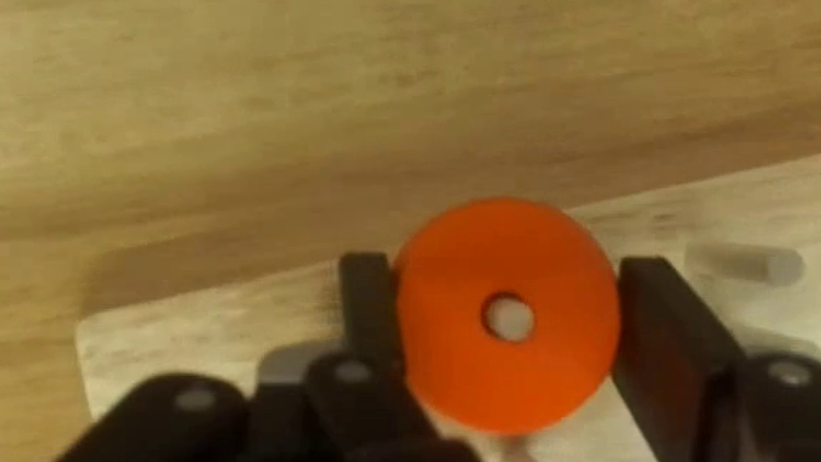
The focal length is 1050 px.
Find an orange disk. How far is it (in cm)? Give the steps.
Pixel: (511, 382)
Edge pixels: (497, 200), (519, 432)
Apparent size = sqrt((519 - 497)^2 + (432 - 200)^2) = 233 px
Physical size: about 3.6 cm
Distance from the camera = focal length * physical size / apparent size = 1050 * 3.6 / 233 = 16.2 cm
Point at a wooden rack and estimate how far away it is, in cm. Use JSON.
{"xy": [167, 335], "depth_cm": 17.6}
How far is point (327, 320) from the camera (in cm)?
18.0
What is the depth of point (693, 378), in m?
0.135
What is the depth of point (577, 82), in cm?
19.0
